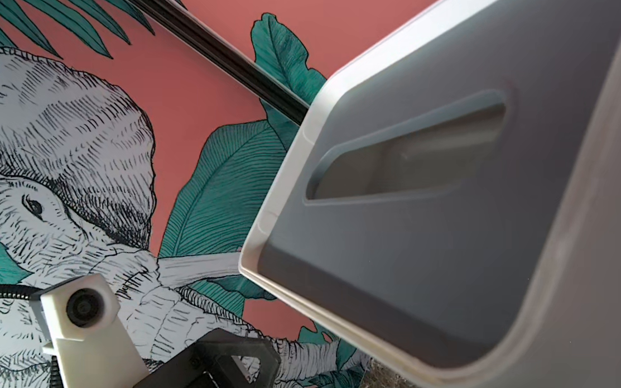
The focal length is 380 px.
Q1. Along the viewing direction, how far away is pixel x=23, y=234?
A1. ~60.1 centimeters.

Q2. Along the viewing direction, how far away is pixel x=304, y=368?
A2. ~81.8 centimeters.

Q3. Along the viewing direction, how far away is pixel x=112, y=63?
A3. ~69.1 centimeters.

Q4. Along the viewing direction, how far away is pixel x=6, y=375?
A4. ~57.3 centimeters.

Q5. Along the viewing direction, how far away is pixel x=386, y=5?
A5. ~53.6 centimeters.

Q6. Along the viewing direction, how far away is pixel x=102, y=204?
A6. ~66.0 centimeters.

